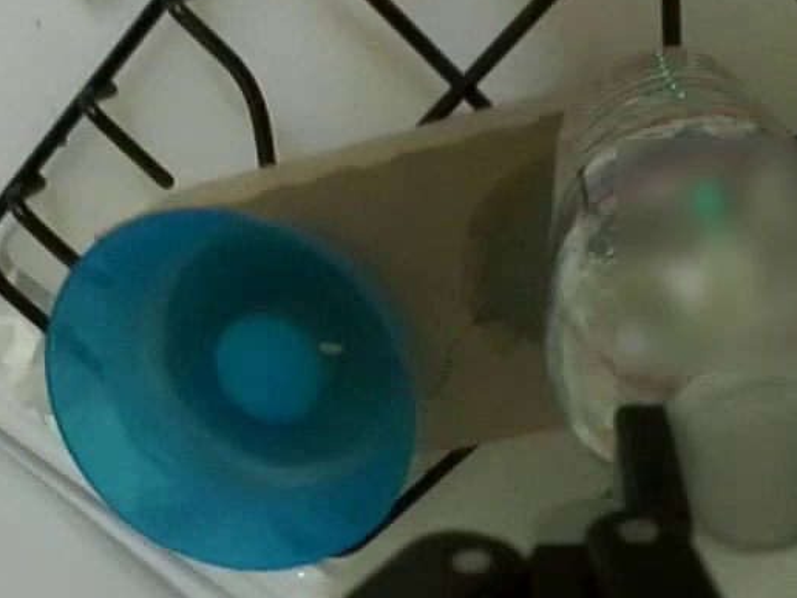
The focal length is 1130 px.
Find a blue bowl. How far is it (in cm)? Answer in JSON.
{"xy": [226, 357], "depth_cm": 39.8}
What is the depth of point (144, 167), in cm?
50.1
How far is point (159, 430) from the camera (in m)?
0.387
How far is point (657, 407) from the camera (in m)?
0.166
